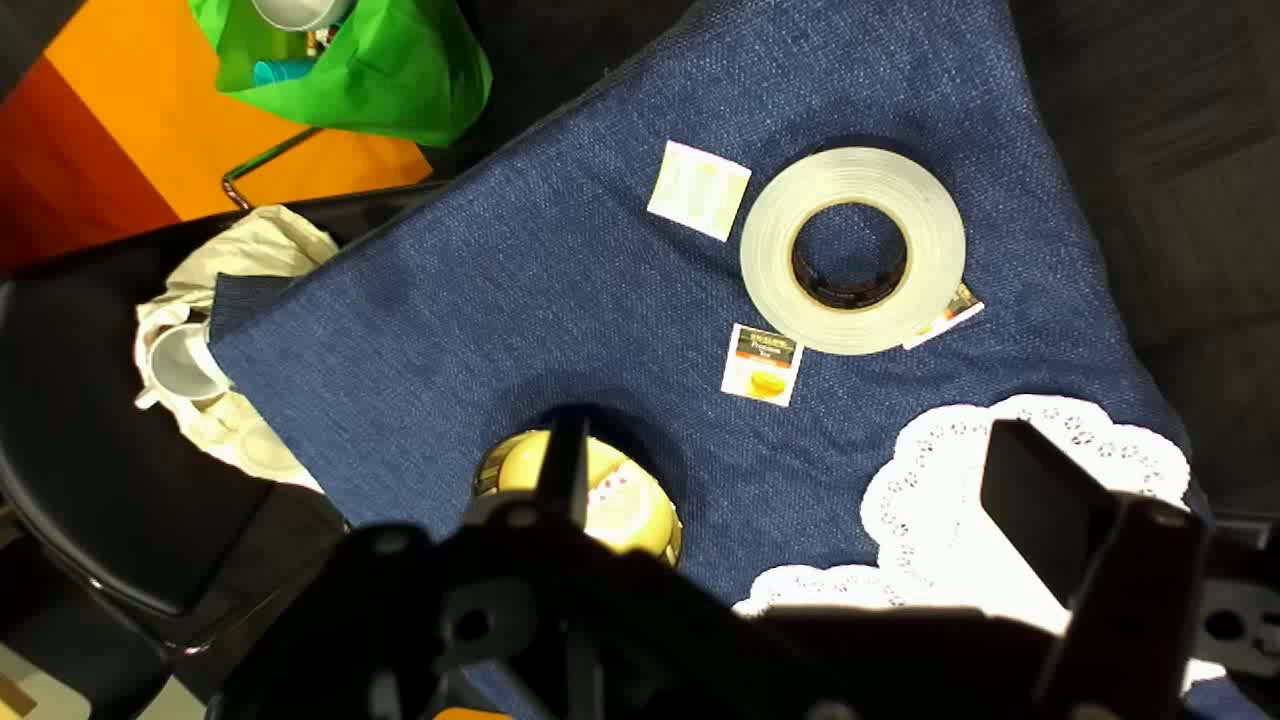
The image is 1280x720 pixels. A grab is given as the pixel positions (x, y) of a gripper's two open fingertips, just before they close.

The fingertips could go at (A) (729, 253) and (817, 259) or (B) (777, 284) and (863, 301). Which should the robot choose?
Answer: A

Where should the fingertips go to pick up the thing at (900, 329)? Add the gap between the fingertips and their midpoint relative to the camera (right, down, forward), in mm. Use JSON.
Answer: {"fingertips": [[729, 258], [813, 253]], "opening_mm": 62, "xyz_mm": [92, -79, 546]}

